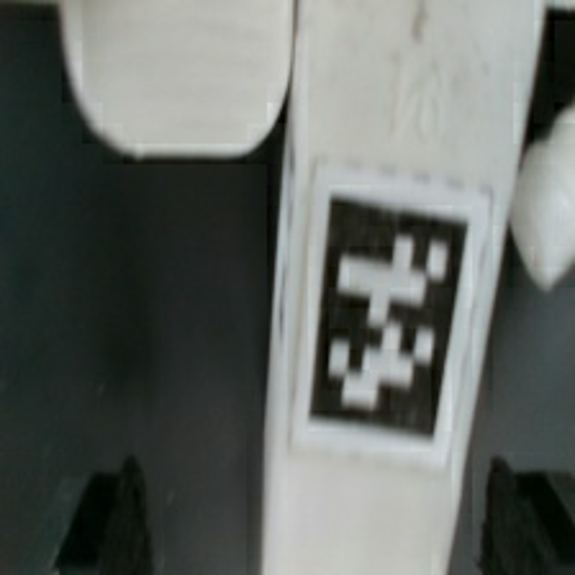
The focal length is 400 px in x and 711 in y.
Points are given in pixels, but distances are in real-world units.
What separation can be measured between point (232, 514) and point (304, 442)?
1.73 inches

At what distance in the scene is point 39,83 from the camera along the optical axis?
0.08 metres

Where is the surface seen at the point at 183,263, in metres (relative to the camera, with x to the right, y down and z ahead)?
(-0.023, -0.002, 0.087)

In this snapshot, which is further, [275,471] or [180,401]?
[180,401]

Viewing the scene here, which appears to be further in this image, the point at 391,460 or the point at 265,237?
the point at 265,237

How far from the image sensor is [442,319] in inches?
2.37

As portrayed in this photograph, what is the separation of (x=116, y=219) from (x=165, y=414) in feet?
0.09

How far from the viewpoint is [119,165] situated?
8.3 cm

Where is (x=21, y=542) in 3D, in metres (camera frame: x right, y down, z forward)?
(-0.066, 0.036, 0.098)

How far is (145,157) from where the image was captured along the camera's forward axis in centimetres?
8.3

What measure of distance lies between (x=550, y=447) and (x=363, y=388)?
0.222 feet

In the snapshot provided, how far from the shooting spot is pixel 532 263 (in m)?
0.07

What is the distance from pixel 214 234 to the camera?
8.6 centimetres

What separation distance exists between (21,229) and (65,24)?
0.03 metres

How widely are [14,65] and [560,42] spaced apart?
4.23 inches

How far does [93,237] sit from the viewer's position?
8.5cm

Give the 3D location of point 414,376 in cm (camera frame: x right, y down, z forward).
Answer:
(1.9, 0.8, 6.2)

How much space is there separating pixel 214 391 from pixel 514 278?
69 millimetres

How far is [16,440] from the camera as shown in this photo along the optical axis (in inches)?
3.66

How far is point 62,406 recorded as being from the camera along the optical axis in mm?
92
